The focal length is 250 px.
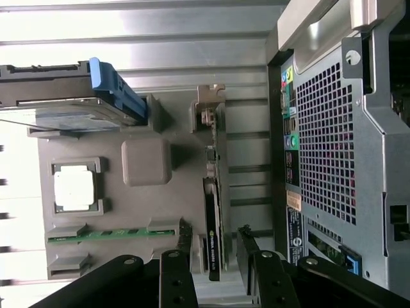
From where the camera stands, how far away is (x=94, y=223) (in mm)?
291

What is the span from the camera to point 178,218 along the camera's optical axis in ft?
0.97

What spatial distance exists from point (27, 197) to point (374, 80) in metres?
0.36

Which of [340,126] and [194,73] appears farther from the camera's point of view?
[194,73]

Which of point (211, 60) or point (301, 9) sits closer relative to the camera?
point (301, 9)

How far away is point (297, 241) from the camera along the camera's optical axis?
0.29m

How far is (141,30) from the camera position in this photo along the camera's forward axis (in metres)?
0.30

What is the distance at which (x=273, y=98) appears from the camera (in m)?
0.28

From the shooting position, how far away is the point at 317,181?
21.4 centimetres

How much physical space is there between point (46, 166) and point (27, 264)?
12.4cm

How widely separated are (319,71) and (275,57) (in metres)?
0.07

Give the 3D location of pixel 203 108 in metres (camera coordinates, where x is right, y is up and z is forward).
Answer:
(0.000, 0.041, 0.218)

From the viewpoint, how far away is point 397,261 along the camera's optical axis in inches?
5.38

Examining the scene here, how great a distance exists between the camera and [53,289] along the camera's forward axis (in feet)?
0.99

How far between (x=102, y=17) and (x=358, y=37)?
0.28 metres

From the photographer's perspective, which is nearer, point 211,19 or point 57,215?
point 57,215

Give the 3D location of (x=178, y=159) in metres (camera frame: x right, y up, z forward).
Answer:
(-0.030, -0.003, 0.295)
